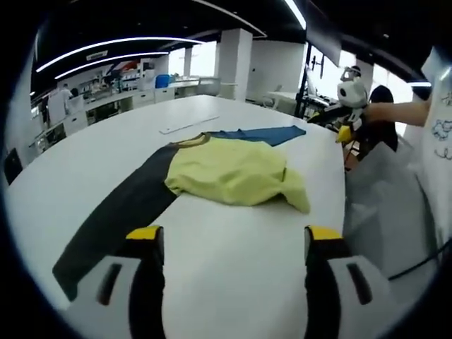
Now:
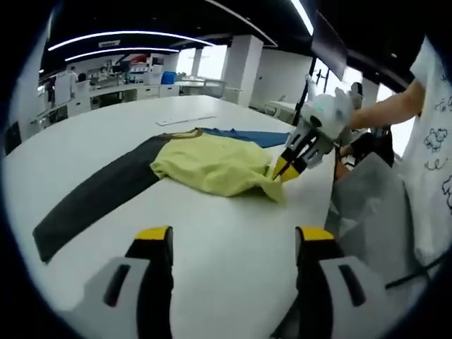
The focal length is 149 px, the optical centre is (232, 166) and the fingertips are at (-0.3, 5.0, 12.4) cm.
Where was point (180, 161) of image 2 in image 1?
[195, 173]
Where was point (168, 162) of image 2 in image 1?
[183, 176]
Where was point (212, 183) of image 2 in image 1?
[232, 192]
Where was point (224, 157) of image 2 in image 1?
[239, 162]
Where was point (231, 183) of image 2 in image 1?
[253, 191]
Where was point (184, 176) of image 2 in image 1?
[202, 189]
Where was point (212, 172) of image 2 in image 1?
[230, 181]
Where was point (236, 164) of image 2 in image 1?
[254, 169]
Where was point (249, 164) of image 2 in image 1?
[267, 168]
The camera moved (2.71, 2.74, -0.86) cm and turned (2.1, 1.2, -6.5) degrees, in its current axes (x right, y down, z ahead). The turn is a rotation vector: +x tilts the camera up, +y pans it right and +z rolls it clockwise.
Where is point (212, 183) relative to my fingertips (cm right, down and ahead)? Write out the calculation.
Same point in image 1: (232, 192)
Lens distortion: small
With the camera's turn undone = (232, 192) rotated by (-2.1, -1.2, 6.5) degrees = (226, 197)
Shift in x = 226 - 212 = 14 px
Pixels from centre = 226 - 232 = -6 px
Depth = (focal length * move right - pixels from centre * move ahead) / shift = (149 * 2.71 - (-6) * (-0.86)) / 14 = (403.79 - 5.16) / 14 = 398.63 / 14 = 28.5 cm
Right of the camera = (x - centre x) * depth / focal length = (212 - 232) * 28.5 / 149 = -3.8 cm
Down from the camera = (y - centre y) * depth / focal length = (183 - 166) * 28.5 / 149 = 3.3 cm
From the fingertips = (right, down, depth) - fingertips = (-3.8, 3.3, 28.5) - (-0.3, 5.0, 12.4) = (-3.5, -1.7, 16.1) cm
Between the fingers? no
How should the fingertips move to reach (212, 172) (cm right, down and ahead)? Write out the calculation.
Same point in image 1: (230, 181)
Lens distortion: small
With the camera's turn undone = (230, 181) rotated by (-2.1, -1.2, 6.5) degrees = (225, 186)
Shift in y = 186 - 172 = 14 px
Pixels from centre = 186 - 166 = 20 px
Depth = (focal length * move down - pixels from centre * move ahead) / shift = (149 * 2.74 - 20 * (-0.86)) / 14 = (408.26 - (-17.2)) / 14 = 425.46 / 14 = 30.4 cm
Right of the camera = (x - centre x) * depth / focal length = (212 - 232) * 30.4 / 149 = -4.1 cm
Down from the camera = (y - centre y) * depth / focal length = (172 - 166) * 30.4 / 149 = 1.2 cm
From the fingertips = (right, down, depth) - fingertips = (-4.1, 1.2, 30.4) - (-0.3, 5.0, 12.4) = (-3.8, -3.8, 18.0) cm
Between the fingers? no
